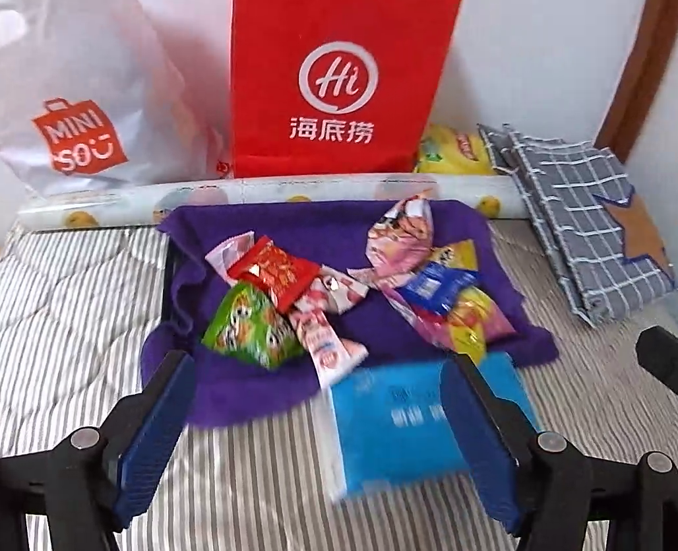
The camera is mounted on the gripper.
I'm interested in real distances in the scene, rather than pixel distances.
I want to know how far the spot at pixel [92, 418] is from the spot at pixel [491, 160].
596 millimetres
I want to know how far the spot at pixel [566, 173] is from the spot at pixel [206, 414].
576 millimetres
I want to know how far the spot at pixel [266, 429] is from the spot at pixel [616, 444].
346 millimetres
